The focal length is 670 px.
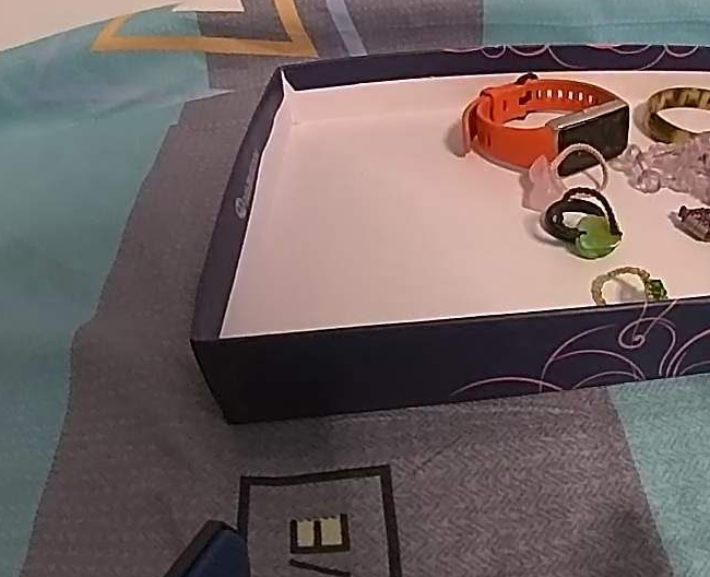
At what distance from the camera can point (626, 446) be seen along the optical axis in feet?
0.527

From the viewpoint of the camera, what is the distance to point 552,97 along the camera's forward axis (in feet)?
0.969

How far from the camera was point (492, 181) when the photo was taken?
0.853 ft

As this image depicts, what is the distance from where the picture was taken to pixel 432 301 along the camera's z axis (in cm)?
21.1

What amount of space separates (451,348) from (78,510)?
4.47 inches

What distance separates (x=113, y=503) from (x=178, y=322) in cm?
6.9

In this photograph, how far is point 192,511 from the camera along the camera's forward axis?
16.5 centimetres

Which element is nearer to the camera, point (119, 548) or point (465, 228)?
point (119, 548)

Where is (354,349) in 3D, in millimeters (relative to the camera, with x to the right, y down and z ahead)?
(0, 15, 166)

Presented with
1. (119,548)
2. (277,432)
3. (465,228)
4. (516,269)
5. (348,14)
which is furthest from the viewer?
(348,14)

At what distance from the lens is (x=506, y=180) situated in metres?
0.259

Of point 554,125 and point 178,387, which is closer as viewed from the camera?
point 178,387

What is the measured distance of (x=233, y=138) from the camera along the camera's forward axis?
319 mm

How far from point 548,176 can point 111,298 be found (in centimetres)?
17.0

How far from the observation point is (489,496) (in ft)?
0.515

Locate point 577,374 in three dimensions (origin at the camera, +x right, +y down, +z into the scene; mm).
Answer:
(59, 23, 172)

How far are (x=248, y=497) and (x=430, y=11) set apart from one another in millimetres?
302
